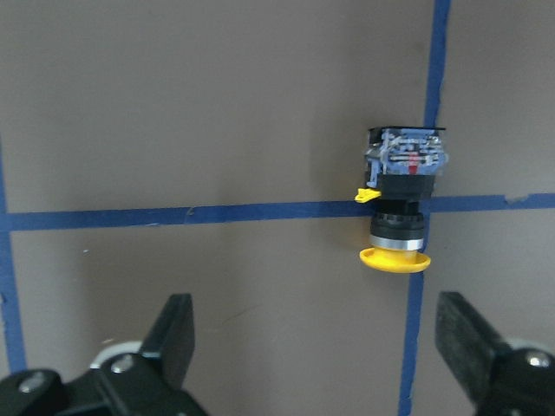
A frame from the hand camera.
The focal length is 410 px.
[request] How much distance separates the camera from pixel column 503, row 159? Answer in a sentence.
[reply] I'd estimate 25.0 cm.
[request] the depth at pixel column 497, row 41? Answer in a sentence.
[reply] The depth is 23.4 cm.
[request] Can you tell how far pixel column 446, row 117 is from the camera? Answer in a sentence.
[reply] That's 23.9 cm.
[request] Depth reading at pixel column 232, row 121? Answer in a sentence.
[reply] It's 22.2 cm away.
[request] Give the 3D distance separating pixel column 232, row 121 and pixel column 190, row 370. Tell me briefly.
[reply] Just about 15.3 cm.
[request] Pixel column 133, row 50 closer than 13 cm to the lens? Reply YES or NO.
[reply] NO
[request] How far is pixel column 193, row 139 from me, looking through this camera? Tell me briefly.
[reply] Around 22.1 cm.
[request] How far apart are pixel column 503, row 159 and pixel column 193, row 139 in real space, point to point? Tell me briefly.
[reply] roughly 18.7 cm
